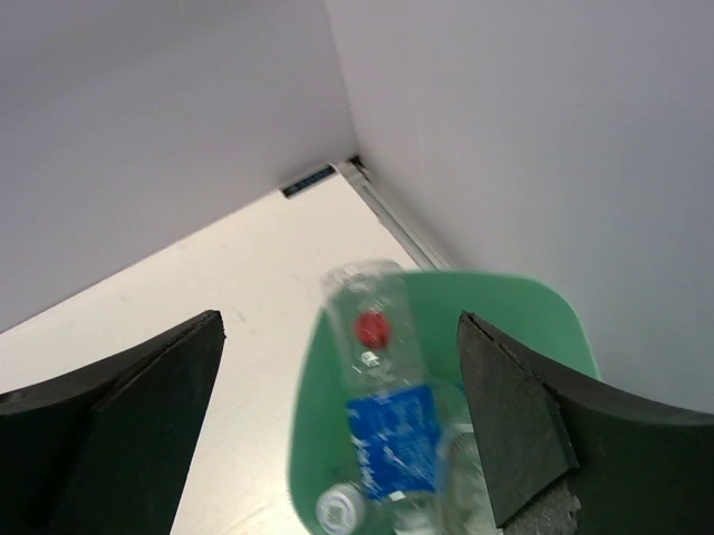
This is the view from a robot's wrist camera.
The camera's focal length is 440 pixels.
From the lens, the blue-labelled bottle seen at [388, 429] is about 0.295 m away.
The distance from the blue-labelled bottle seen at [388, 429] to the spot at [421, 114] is 0.407 m.
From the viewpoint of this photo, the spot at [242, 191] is 0.801 m away.
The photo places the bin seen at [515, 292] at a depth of 0.352 m.
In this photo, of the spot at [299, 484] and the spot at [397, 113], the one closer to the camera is the spot at [299, 484].
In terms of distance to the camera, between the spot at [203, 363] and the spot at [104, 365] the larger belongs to the spot at [203, 363].
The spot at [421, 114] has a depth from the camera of 0.553 m.
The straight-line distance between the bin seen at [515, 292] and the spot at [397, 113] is 0.361 m.
